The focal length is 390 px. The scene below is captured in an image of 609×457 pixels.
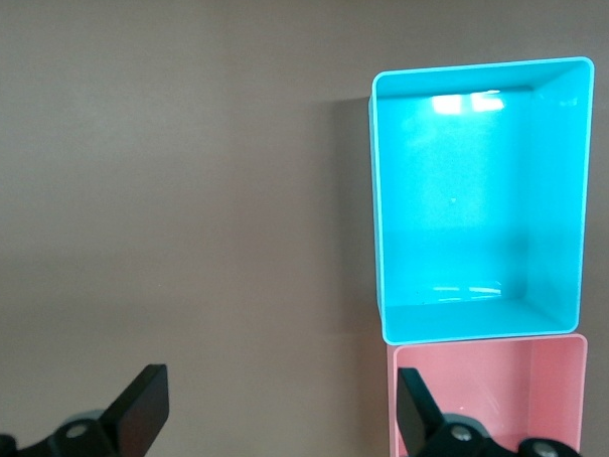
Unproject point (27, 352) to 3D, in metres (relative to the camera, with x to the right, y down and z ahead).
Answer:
(-0.421, 0.189, 0.592)

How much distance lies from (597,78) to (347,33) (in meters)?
0.337

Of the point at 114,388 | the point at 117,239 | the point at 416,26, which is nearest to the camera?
the point at 416,26

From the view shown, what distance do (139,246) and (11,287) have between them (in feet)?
0.672

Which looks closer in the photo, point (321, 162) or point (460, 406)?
point (321, 162)

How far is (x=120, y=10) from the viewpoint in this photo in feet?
1.672

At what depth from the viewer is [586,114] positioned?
0.421 metres

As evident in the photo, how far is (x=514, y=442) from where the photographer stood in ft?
1.974

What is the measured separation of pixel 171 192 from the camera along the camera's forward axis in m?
0.548

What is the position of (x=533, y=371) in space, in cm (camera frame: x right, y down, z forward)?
(34.6, 21.7, 57.6)

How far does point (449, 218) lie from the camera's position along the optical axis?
54.9 centimetres

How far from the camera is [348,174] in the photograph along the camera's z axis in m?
0.538

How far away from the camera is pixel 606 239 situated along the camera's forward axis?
21.39 inches

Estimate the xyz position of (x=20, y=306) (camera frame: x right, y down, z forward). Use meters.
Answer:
(-0.422, 0.116, 0.580)

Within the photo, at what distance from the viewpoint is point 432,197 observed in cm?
54.4

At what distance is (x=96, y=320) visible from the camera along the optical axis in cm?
58.2

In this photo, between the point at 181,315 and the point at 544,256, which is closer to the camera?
the point at 544,256

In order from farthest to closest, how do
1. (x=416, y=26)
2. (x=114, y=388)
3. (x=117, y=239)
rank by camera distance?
(x=114, y=388), (x=117, y=239), (x=416, y=26)

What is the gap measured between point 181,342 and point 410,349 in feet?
1.126

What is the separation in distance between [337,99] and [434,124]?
136 mm

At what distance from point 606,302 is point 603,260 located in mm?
65

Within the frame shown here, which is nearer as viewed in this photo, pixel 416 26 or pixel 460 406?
pixel 416 26

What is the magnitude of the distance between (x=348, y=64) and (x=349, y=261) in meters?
0.267
